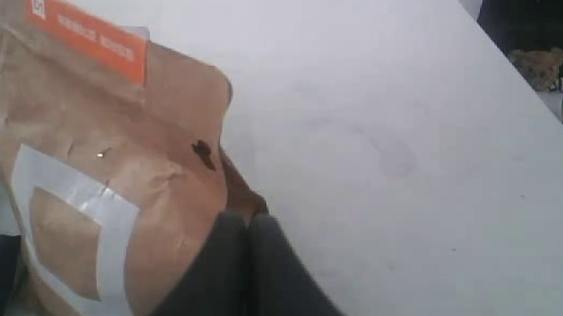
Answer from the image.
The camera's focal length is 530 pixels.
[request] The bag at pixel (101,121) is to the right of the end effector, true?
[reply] no
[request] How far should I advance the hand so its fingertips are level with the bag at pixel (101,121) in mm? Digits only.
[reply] 85
